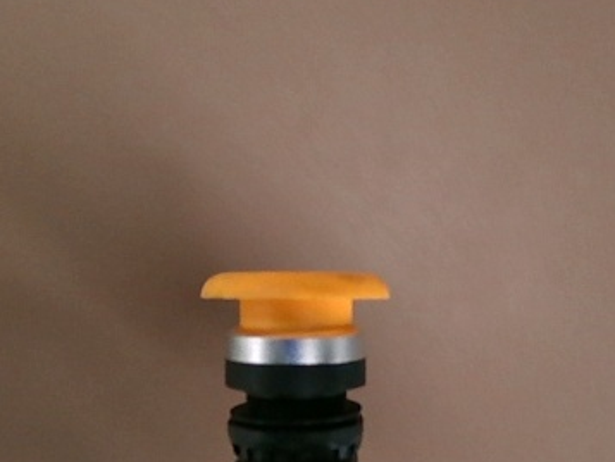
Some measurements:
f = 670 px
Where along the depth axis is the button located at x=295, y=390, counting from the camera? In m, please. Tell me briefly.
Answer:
The estimated depth of the button located at x=295, y=390 from the camera is 0.127 meters.
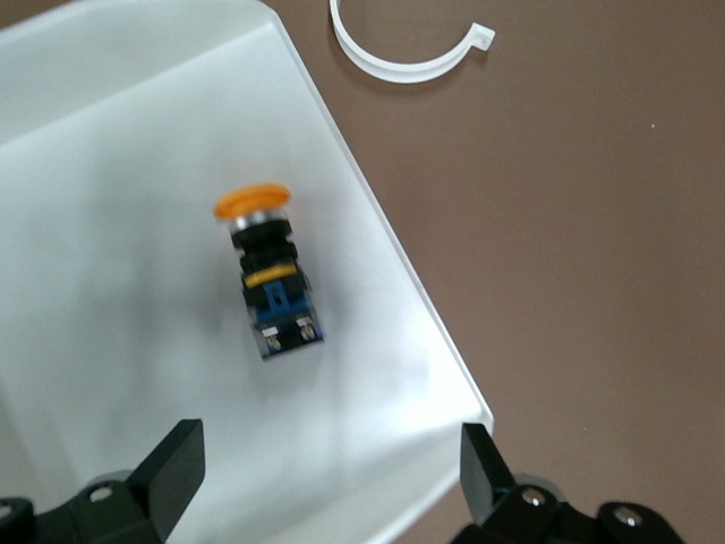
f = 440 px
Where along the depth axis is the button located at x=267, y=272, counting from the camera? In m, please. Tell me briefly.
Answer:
The estimated depth of the button located at x=267, y=272 from the camera is 0.208 meters.
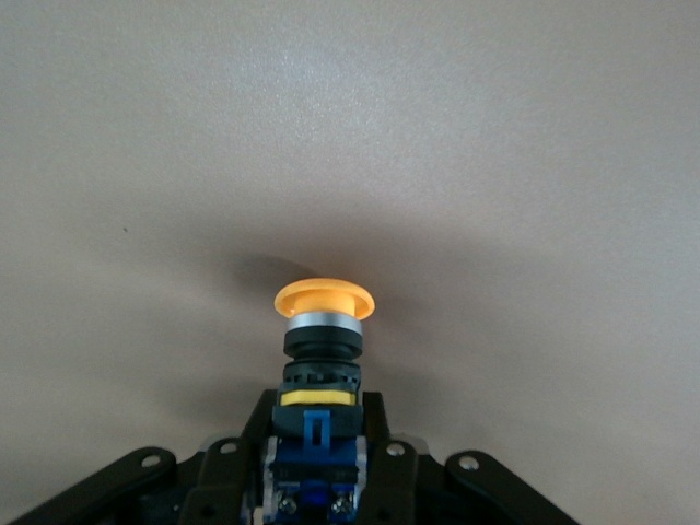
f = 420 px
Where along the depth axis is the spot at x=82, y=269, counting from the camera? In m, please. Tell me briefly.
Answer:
The estimated depth of the spot at x=82, y=269 from the camera is 0.177 meters.
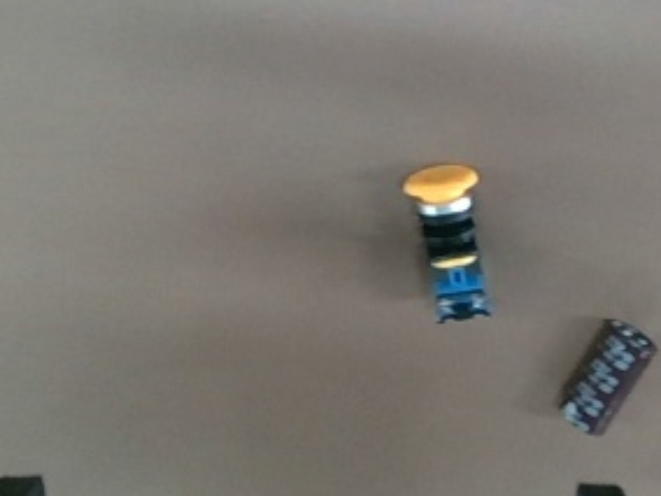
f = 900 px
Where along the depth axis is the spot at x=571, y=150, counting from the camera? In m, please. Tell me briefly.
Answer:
The estimated depth of the spot at x=571, y=150 from the camera is 0.483 meters.
